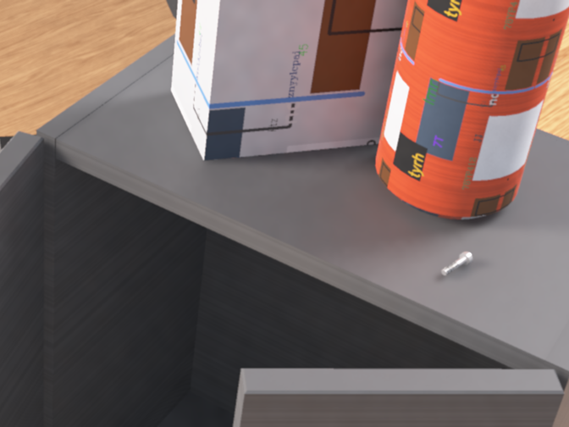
Of the two, the spot at pixel (218, 357) and the bolt at (461, 260), which one is farther back?
the spot at pixel (218, 357)
Determine the distance from the spot at pixel (59, 119) to the bolt at (461, 260). No need to be exact.
8 in
Distance from camera: which is greater, the spot at pixel (30, 125) or the spot at pixel (436, 421)?
the spot at pixel (30, 125)
I'd like the distance from the camera to the spot at pixel (215, 321). No need to be exact.
34 in
